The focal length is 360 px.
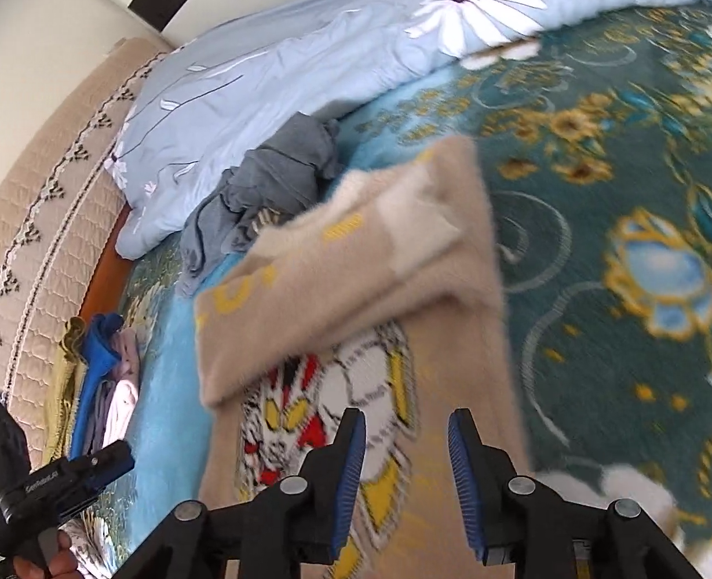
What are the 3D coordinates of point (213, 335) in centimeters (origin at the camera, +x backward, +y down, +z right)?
(-34.0, 4.3, -14.6)

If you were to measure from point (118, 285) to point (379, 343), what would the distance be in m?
1.078

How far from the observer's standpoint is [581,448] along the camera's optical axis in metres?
0.138

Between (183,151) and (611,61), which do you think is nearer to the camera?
(611,61)

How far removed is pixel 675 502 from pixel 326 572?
20.3 cm

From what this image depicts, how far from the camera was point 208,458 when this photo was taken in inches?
12.30

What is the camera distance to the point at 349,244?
0.253 m

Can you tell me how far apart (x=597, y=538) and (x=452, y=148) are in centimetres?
24.0

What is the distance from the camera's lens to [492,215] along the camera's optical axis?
24.4 cm

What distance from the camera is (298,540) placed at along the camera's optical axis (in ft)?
0.202

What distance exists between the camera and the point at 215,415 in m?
0.336

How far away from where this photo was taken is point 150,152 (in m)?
0.808

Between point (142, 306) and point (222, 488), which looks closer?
point (222, 488)

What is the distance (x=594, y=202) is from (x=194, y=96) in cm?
88.8

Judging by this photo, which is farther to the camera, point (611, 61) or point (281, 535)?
point (611, 61)

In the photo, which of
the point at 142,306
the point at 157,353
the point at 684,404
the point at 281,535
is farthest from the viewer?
the point at 142,306

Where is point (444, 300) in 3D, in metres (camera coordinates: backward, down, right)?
(-0.215, 0.007, 0.054)

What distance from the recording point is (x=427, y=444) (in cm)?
17.9

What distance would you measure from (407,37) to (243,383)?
445 mm

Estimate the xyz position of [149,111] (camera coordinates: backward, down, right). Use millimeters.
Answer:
(-771, -497, -582)

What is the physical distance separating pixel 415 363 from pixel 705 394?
17.0cm

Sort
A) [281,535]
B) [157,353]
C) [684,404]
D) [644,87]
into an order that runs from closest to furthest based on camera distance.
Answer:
[281,535], [684,404], [644,87], [157,353]

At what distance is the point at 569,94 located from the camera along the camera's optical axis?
24.7 cm
